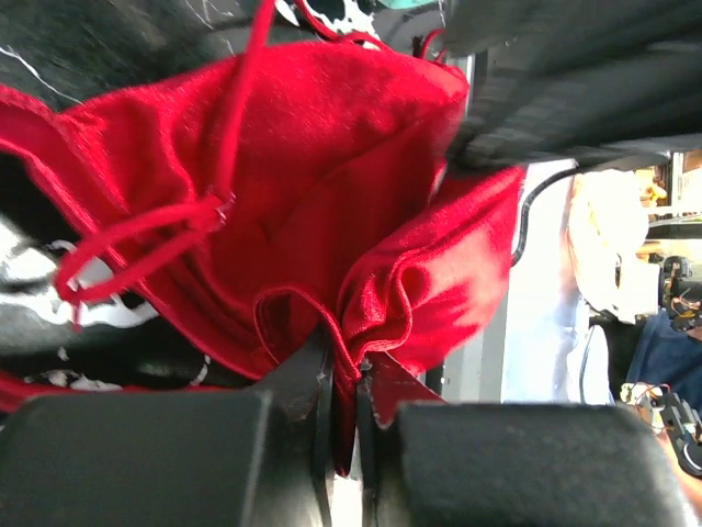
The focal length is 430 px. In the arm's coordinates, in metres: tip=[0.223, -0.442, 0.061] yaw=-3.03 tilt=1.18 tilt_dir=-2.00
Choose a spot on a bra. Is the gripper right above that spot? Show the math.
Bra: pixel (329, 187)
Going straight down, the gripper lands at: (347, 323)
Error right in the picture ~ -0.008 m
Error up in the picture ~ 0.046 m
Picture right, in the arm's axes = (cos(yaw), sin(yaw)) = (cos(-3.03), sin(-3.03)) = (-0.994, -0.111)
Picture up, in the arm's axes = (-sin(yaw), cos(yaw)) = (0.111, -0.994)
Move = error right * picture right + error up * picture up = -0.008 * (-0.994, -0.111) + 0.046 * (0.111, -0.994) = (0.013, -0.045) m
Target = tip + move = (0.223, -0.442) + (0.013, -0.045) = (0.236, -0.487) m
Length of the move = sqrt(0.013**2 + (-0.045)**2) = 0.047 m
Lined up (within 0.02 m)? 0.047 >= 0.02, so no
